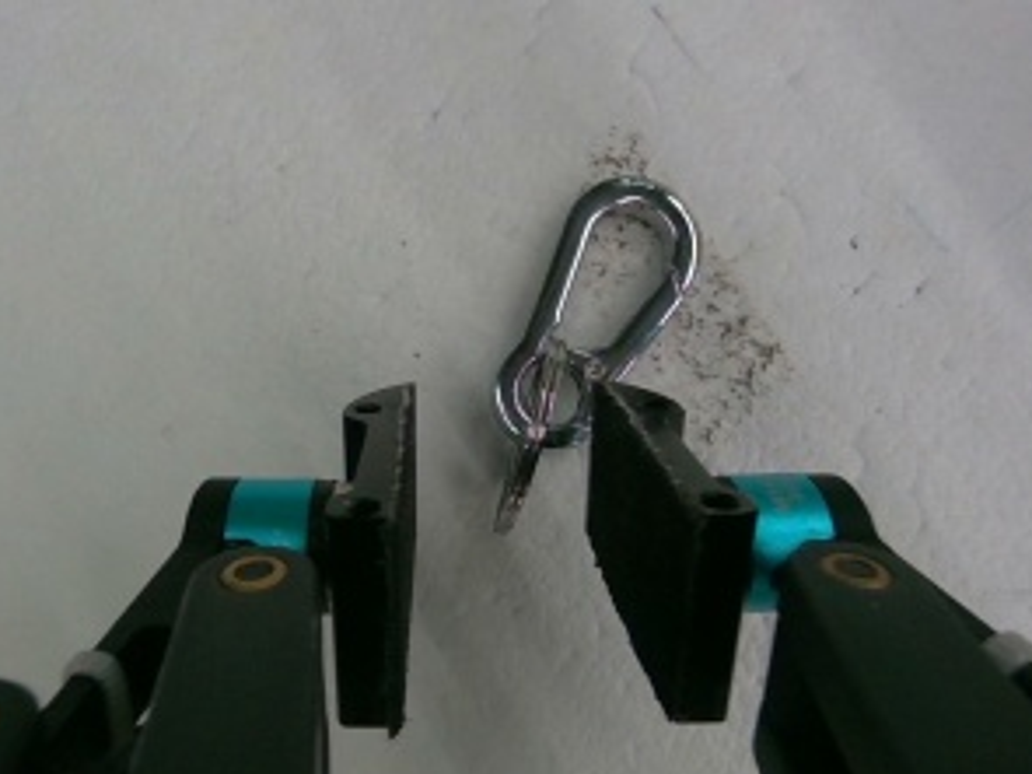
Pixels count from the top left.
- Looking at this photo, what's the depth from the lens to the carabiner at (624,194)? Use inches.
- about 5.1 in
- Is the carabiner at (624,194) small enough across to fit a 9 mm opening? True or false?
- false
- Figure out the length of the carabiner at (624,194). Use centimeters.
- about 4.7 cm
